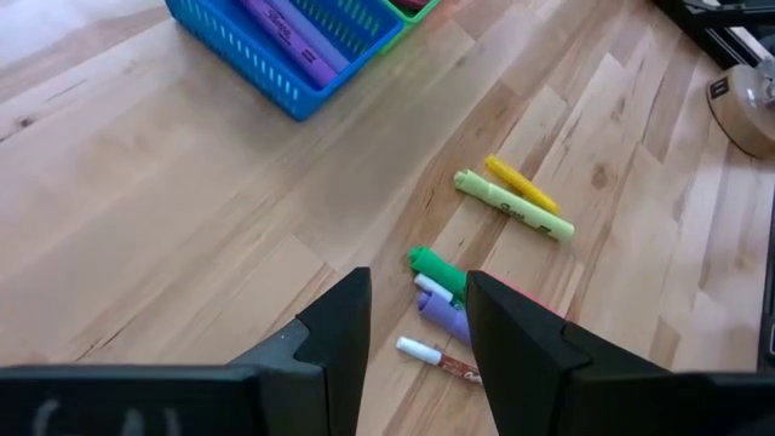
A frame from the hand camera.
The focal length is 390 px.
(1) Which way, right or left, should the pale yellow-green marker @ <552, 225> be shifted to be centred horizontally in the image?
Solution: left
(2) On the screen, to get to the smooth cylindrical purple marker @ <437, 310>, which vertical direction does the pale yellow-green marker @ <552, 225> need to take?
Solution: down
(3) To narrow the gripper's gap from the smooth cylindrical purple marker @ <437, 310>, is a move to the left or to the right needed?
Solution: right
